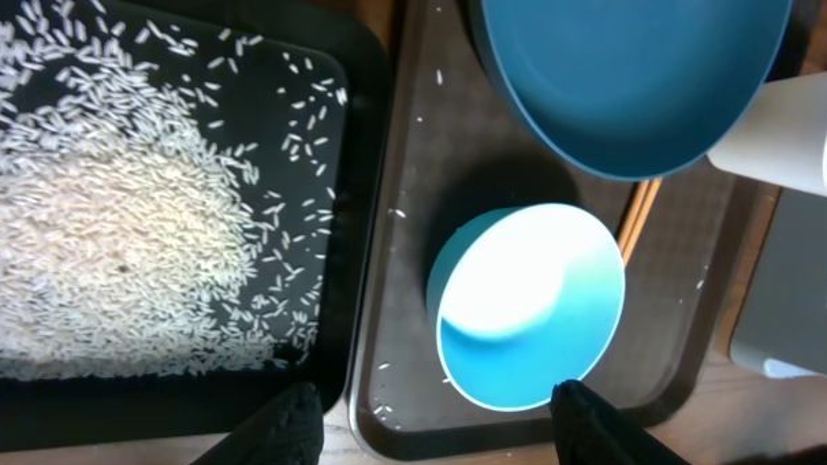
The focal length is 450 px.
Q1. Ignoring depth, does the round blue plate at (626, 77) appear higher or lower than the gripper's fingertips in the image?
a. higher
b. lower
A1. a

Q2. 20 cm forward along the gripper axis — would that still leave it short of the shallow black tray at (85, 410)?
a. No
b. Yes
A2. a

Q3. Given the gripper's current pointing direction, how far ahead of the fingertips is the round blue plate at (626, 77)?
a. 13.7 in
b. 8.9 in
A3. b

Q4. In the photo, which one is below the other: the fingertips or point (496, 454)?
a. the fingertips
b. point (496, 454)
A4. b

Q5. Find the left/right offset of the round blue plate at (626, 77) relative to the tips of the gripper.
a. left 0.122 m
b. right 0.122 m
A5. b

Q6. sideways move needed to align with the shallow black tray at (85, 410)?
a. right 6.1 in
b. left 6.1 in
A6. b

